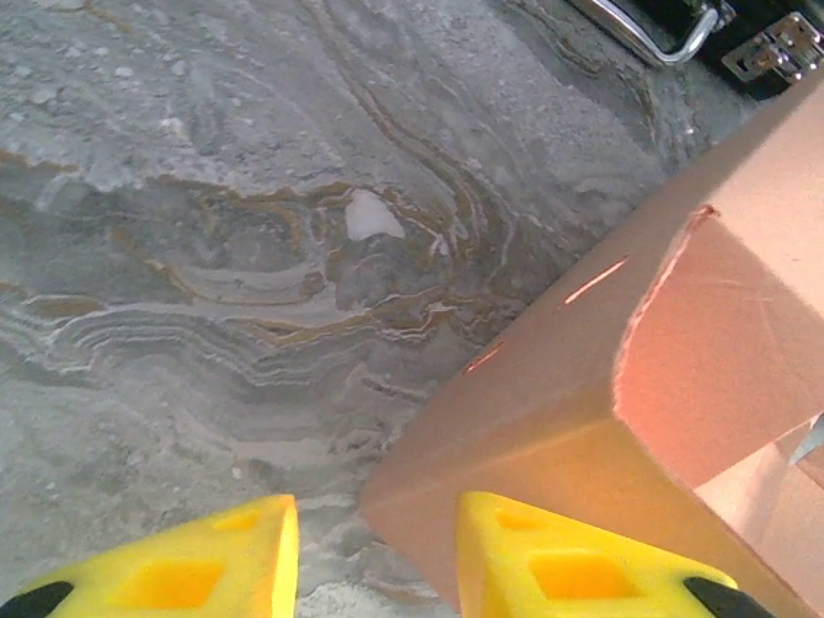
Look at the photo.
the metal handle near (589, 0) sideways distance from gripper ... Right: 10.7 cm
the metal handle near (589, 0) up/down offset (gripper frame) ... Up: 9.0 cm
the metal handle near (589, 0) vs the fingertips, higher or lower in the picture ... Higher
